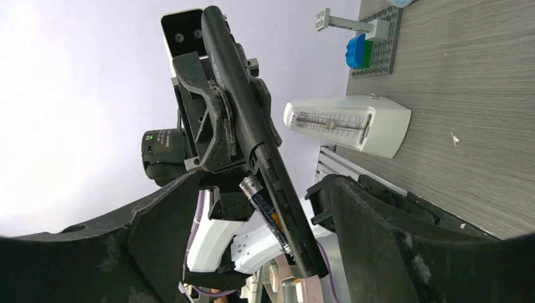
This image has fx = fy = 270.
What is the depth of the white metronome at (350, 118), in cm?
45.8
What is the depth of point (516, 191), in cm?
29.8
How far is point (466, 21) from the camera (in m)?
0.366
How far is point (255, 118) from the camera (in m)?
0.130
